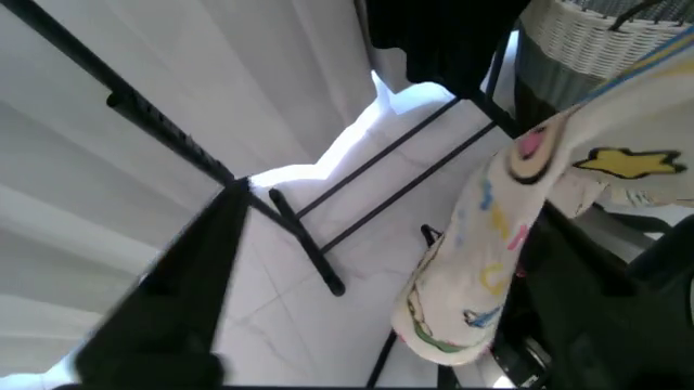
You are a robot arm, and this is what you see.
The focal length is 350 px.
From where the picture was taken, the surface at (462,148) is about 43 in away.
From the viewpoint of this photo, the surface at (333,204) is 43 in away.
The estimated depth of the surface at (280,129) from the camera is 40 in.
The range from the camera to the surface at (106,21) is 25 in.
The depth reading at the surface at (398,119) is 46 in.
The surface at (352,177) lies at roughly 44 in from the camera.
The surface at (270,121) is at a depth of 38 in.
